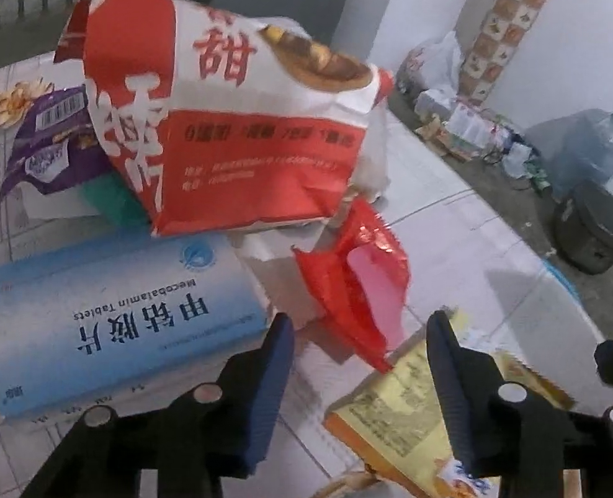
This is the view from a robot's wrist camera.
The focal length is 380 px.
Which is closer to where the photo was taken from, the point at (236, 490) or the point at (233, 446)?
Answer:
point at (233, 446)
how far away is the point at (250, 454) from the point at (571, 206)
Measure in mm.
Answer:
1273
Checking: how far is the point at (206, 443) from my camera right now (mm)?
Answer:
69
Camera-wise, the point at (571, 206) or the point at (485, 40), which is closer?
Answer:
point at (571, 206)
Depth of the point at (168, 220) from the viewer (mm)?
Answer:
141
